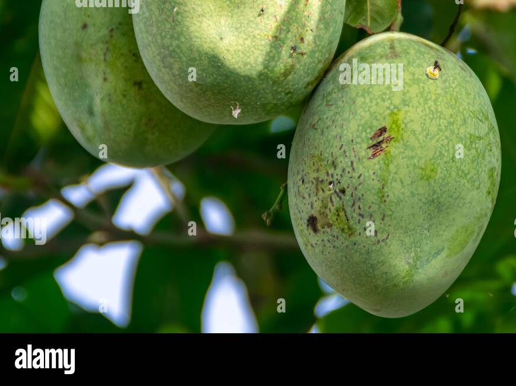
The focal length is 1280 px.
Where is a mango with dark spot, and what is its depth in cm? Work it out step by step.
Pixel: (394, 173)
Endpoints: (378, 314), (408, 34)
Size in pixels = sqrt((408 - 378)^2 + (314 - 34)^2) = 282 px
Physical size ≈ 11.3 cm
Distance = focal length * physical size / size in pixels = 1280 * 11.3 / 282 = 51.3 cm
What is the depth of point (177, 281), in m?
0.853
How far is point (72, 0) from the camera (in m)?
0.559
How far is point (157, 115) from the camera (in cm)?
55.5
